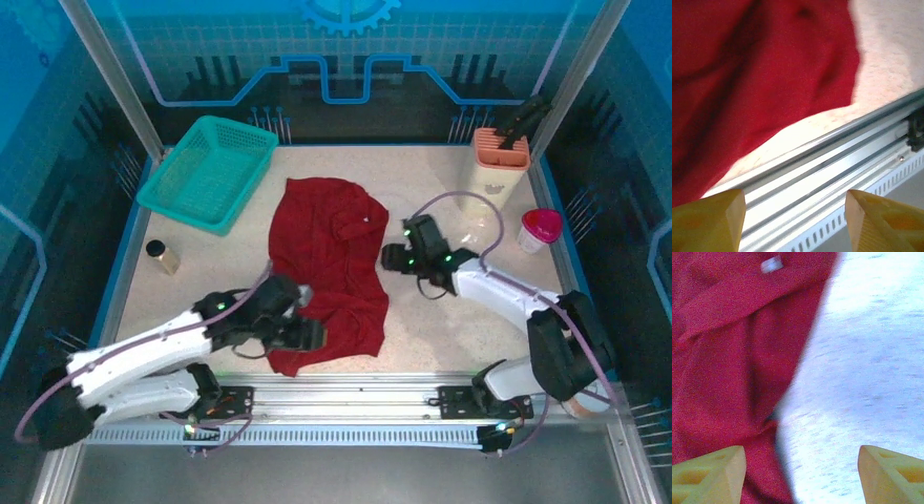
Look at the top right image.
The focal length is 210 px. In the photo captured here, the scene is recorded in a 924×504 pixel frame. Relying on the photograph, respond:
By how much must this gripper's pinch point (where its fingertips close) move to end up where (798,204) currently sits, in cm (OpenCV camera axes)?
(0.2, 5.7, 14.5)

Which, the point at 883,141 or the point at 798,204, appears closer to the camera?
the point at 798,204

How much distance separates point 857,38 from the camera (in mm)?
223

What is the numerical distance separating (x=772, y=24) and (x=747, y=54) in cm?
3.1

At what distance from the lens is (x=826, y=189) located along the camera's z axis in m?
0.258

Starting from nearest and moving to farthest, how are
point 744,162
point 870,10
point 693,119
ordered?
1. point 693,119
2. point 744,162
3. point 870,10

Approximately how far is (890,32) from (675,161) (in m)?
0.282

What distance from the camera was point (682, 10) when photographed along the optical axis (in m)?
0.130

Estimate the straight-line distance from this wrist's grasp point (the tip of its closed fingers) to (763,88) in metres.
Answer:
0.106

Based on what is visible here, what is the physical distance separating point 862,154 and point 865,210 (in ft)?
0.733

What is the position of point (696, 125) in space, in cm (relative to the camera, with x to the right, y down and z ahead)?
(-8.0, 0.0, 15.8)

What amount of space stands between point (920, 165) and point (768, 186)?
311 mm

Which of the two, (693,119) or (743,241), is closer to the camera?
(693,119)

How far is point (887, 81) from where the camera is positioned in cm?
28.0

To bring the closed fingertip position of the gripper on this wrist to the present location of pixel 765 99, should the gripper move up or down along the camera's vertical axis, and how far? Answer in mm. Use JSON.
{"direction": "up", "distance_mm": 57}

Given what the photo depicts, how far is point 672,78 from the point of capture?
142mm

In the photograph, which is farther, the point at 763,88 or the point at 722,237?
the point at 763,88

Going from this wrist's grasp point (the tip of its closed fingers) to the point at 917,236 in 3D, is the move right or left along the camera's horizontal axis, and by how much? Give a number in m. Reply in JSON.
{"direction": "right", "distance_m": 0.035}

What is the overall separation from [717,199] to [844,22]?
0.195 meters

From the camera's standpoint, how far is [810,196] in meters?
0.245

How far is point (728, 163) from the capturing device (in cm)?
17.5

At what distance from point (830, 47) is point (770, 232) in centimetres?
20.4

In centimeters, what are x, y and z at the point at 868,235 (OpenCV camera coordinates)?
(2.3, 3.6, 6.8)

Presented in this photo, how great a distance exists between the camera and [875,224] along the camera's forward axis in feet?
0.205

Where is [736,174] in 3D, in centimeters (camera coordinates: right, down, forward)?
(-5.8, 4.5, 18.9)

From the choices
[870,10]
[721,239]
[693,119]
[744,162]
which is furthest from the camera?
[870,10]

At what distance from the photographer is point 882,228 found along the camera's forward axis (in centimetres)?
6.0
